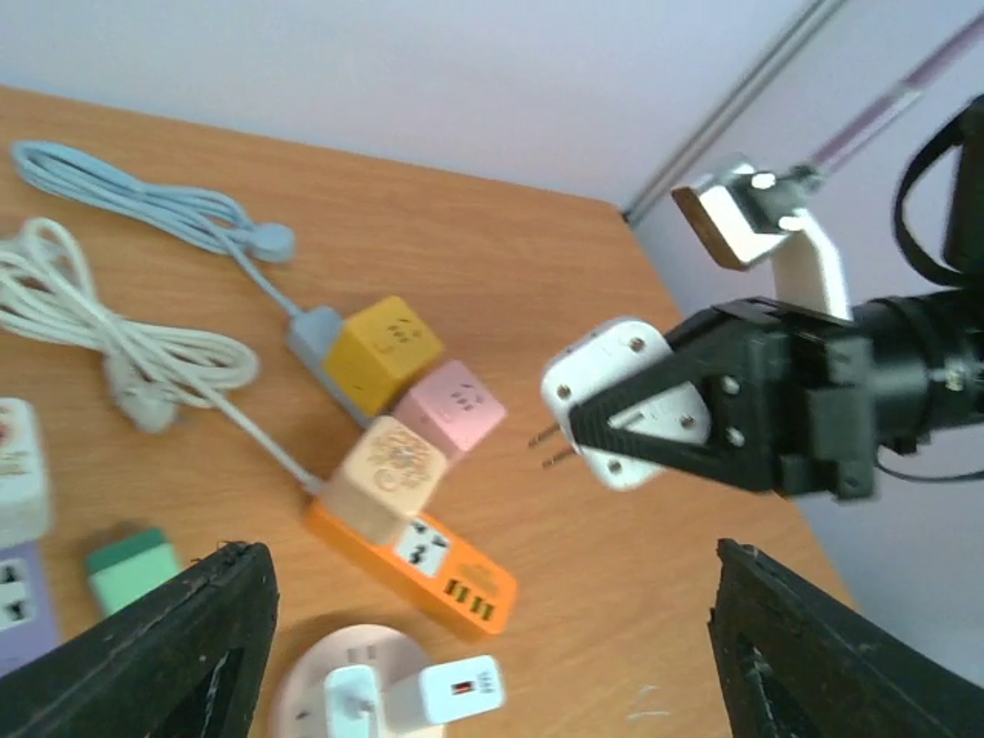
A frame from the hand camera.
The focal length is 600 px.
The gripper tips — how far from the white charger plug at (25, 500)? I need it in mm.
280 mm.
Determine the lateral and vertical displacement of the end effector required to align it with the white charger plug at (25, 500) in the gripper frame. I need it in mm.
Left by 216 mm and down by 104 mm.
